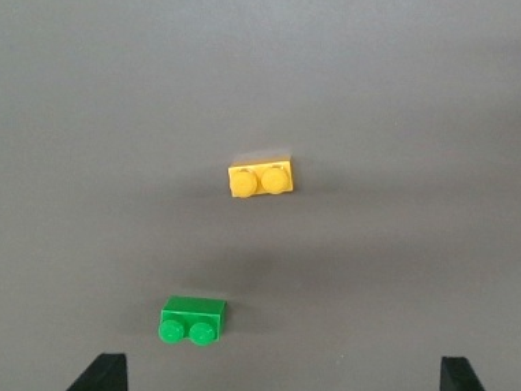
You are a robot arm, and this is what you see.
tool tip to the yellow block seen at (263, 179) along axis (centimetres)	36.8
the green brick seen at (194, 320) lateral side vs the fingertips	left
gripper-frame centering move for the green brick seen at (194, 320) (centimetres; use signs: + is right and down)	[-12.3, 13.4]
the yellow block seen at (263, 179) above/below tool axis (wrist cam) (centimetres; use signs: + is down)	-1.8
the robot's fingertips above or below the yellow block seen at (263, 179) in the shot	below
